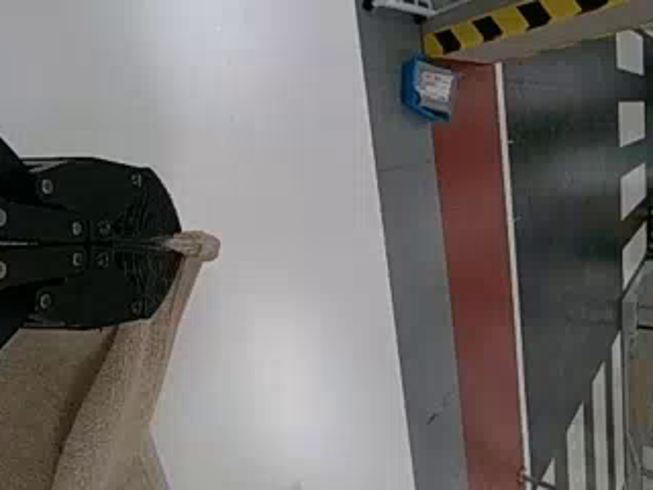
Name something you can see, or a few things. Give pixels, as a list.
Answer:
- towel [125,388]

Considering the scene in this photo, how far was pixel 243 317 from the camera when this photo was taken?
14.90 inches

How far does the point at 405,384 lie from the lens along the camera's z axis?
2.000 metres

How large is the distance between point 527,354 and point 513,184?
124.2cm

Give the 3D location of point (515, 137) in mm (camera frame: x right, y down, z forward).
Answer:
(1263, -717, 2933)

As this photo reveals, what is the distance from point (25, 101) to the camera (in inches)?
10.46

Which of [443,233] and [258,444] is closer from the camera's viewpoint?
[258,444]

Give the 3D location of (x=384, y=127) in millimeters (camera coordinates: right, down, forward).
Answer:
(244, -492, 1847)

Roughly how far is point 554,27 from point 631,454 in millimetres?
6438

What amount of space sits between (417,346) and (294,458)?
1725 millimetres

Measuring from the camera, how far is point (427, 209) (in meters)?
2.119

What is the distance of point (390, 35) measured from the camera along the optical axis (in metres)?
1.873

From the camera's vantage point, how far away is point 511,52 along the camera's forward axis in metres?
2.321

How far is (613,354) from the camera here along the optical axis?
17.614 ft

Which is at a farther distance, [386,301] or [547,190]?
[547,190]

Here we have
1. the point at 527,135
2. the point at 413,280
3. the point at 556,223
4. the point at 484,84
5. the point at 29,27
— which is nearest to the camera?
the point at 29,27

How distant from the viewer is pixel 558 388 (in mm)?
3745

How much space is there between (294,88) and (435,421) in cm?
214.5
